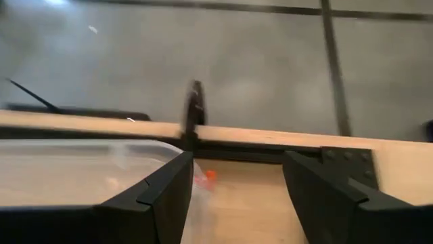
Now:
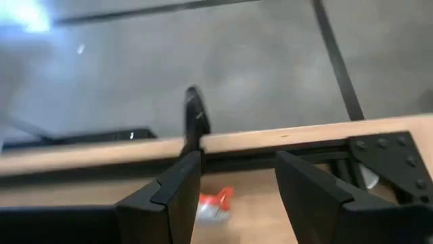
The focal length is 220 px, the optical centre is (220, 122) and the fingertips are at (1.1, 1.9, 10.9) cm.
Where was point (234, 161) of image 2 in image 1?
[222, 150]
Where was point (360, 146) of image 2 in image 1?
[328, 155]
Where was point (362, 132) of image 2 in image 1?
[334, 144]
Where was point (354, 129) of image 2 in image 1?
[328, 140]
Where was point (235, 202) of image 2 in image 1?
[217, 186]
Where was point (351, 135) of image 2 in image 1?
[324, 145]
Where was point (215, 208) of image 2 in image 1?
[198, 187]
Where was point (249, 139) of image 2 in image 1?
[239, 135]
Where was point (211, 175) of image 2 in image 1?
[200, 159]
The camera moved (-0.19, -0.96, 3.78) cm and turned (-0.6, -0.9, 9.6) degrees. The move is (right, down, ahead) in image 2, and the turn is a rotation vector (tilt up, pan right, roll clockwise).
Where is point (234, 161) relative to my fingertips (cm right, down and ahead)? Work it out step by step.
In image 1: (222, 150)
Lens distortion: small
With the camera's turn undone = (222, 150) rotated by (0.6, 0.9, -9.6) degrees = (230, 147)
Disparity in y = 147 - 161 = -14 px
Pixels from centre = 147 - 122 = 25 px
Depth = (focal length * move down - pixels from centre * move ahead) / disparity = (220 * (-0.96) - 25 * 3.78) / (-14) = (-211.2 - 94.5) / (-14) = -305.7 / (-14) = 21.8 cm
Right of the camera = (x - centre x) * depth / focal length = (234 - 220) * 21.8 / 220 = 1.4 cm
Down from the camera = (y - centre y) * depth / focal length = (161 - 122) * 21.8 / 220 = 3.9 cm
From the fingertips = (right, down, depth) - fingertips = (1.4, 3.9, 21.8) - (1.1, 1.9, 10.9) = (0.3, 2.0, 10.9) cm
Between the fingers? no
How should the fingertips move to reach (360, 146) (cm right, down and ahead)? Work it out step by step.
In image 1: (328, 155)
Lens distortion: small
With the camera's turn undone = (328, 155) rotated by (0.6, 0.9, -9.6) degrees = (336, 134)
Disparity in x = 336 - 360 = -24 px
Pixels from centre = 336 - 220 = 116 px
Depth = (focal length * move right - pixels from centre * move ahead) / disparity = (220 * (-0.19) - 116 * 3.78) / (-24) = (-41.8 - 438.48) / (-24) = -480.28 / (-24) = 20.0 cm
Right of the camera ≈ 12.9 cm
Down from the camera ≈ 2.3 cm
From the fingertips = (right, down, depth) - fingertips = (12.9, 2.3, 20.0) - (1.1, 1.9, 10.9) = (11.8, 0.4, 9.1) cm
Between the fingers? no
